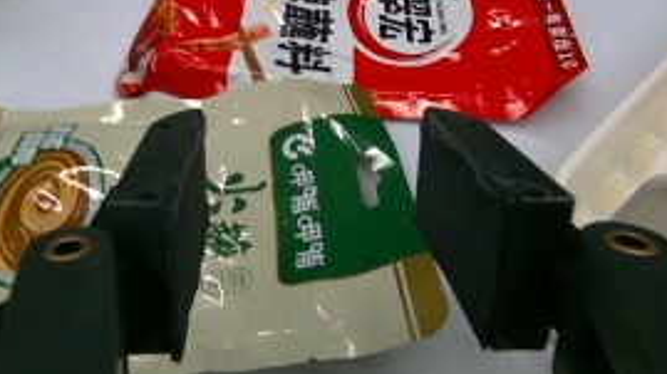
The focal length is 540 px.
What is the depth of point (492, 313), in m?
0.077
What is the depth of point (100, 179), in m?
0.204
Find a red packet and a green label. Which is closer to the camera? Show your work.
Red packet: pixel (420, 13), depth ≈ 28.5 cm
Green label: pixel (345, 221), depth ≈ 18.3 cm
Comparison: 18.3 < 28.5
Closer to the camera: green label
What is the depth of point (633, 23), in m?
0.270
